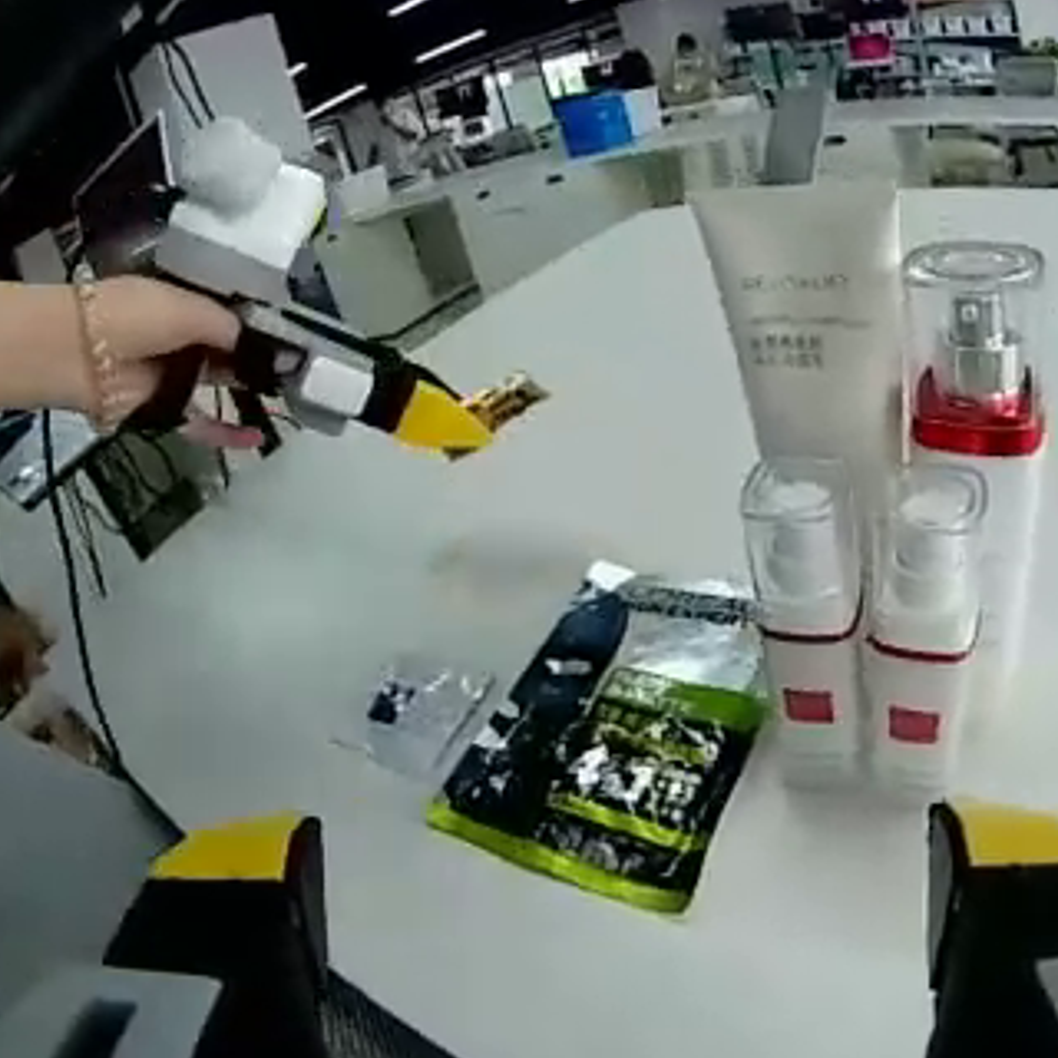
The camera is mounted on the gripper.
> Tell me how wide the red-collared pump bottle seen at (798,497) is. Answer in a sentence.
The width across the red-collared pump bottle seen at (798,497) works out to 0.027 m.
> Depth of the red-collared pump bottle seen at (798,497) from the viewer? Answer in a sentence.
From the lens, the red-collared pump bottle seen at (798,497) is about 0.168 m away.
